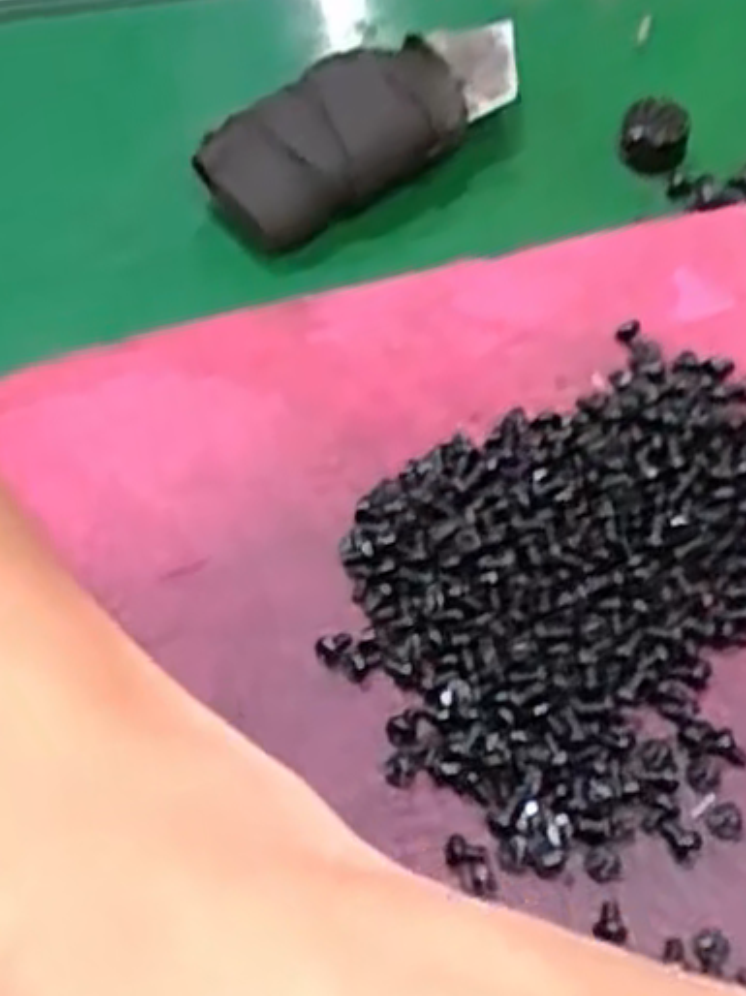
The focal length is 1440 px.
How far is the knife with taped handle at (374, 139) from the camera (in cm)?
30.5
